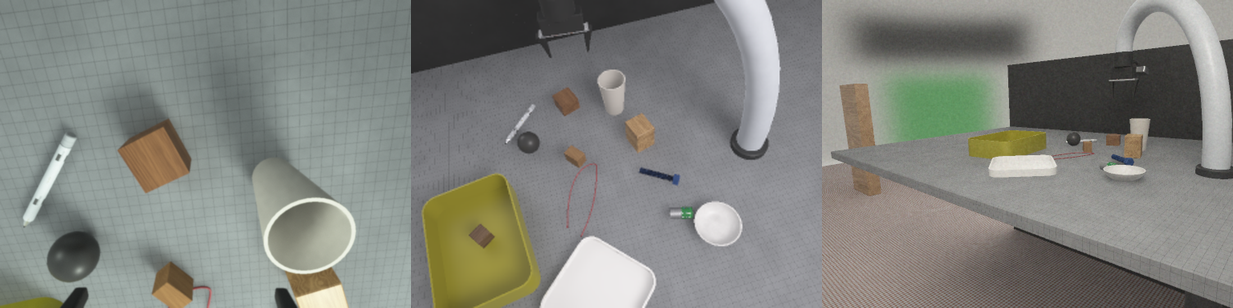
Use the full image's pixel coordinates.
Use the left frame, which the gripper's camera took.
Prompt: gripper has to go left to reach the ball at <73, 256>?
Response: yes

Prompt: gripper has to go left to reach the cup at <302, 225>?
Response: no

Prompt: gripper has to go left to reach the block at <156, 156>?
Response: yes

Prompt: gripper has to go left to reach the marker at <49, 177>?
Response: yes

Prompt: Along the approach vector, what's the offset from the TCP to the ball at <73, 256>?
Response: 13.6 centimeters from the fingertips.

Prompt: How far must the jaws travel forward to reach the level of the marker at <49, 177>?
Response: 17.5 centimeters or so.

